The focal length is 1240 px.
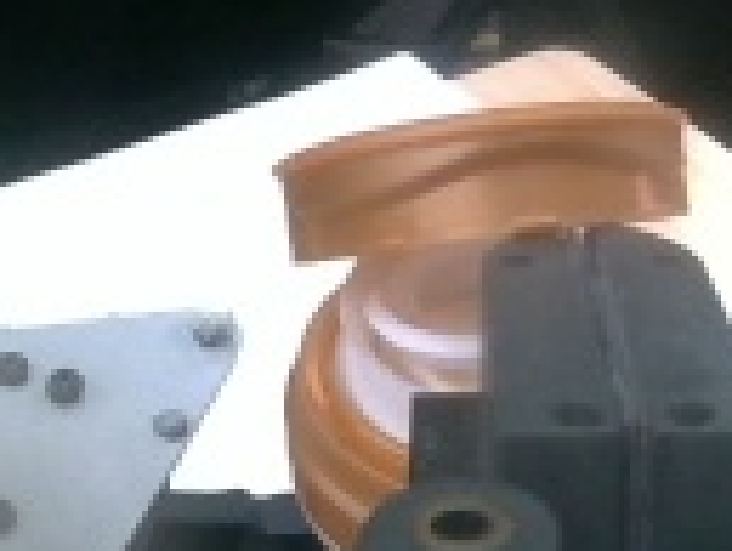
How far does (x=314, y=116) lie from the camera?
1.915 feet

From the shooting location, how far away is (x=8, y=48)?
1.092 metres

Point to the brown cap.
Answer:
(473, 178)

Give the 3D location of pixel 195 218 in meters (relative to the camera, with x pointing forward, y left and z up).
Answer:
(0.526, 0.070, 0.024)

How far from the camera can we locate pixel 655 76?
154.7cm

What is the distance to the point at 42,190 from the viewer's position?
546 millimetres

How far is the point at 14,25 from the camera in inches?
42.63

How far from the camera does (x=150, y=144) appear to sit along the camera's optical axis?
1.872 ft

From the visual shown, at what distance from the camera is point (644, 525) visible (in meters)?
0.080

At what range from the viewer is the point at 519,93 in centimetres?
62.2

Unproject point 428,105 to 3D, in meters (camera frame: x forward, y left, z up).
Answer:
(0.590, -0.031, 0.082)
